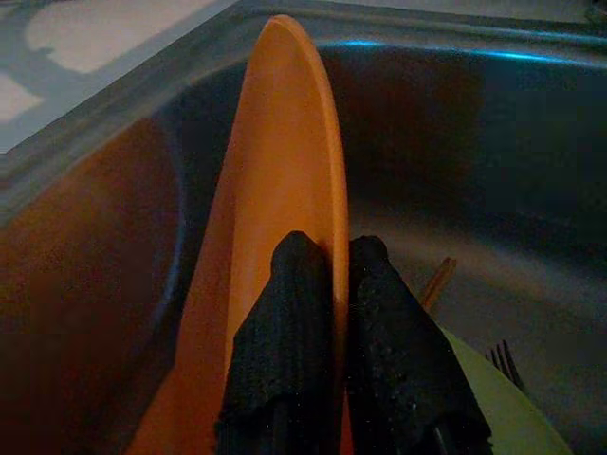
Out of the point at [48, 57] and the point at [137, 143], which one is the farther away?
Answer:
The point at [48, 57]
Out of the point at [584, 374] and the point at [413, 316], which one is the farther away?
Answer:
The point at [584, 374]
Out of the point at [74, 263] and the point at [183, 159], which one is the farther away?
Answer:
The point at [183, 159]
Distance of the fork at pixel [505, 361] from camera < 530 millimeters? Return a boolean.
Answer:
True
